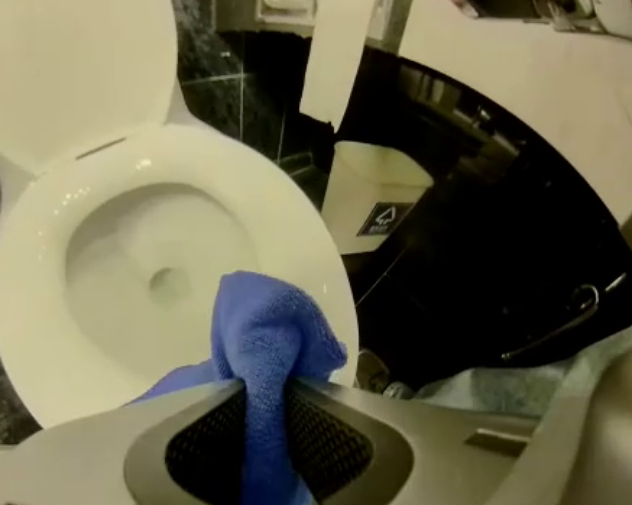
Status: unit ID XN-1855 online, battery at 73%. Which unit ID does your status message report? Unit ID XN-1855.
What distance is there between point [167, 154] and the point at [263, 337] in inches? 12.3 inches
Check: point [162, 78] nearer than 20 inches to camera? Yes
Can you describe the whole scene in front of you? I'm looking down in a bathroom at a white toilet with its lid up, and my gripper is holding a blue cloth near the rim. Beside the toilet is a small pale bin with a dark label, with toilet paper hanging above it. The floor and wall have dark tiles, and there is a glossy black curved surface on the right.
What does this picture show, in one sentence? It shows a gripper holding a blue cloth over the edge of an open white toilet in a bathroom with dark tiles.
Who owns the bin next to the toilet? I can't tell from the picture who owns the bin.
